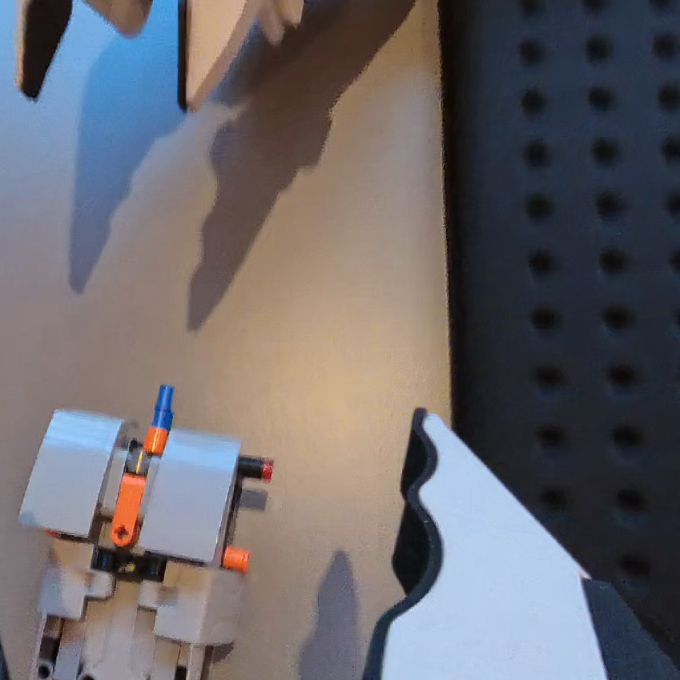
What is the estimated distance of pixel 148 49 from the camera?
310mm

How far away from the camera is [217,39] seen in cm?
18.3

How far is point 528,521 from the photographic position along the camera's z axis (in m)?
0.103

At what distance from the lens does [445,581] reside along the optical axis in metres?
0.087

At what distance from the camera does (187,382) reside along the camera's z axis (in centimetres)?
25.8

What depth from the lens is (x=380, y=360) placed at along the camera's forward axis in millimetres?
268

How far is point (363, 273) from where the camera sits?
0.280 metres

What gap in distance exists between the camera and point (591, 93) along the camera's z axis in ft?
0.947

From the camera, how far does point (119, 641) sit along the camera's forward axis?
183 millimetres

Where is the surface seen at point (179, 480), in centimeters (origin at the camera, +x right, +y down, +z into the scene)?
(-5.1, 4.5, 19.2)
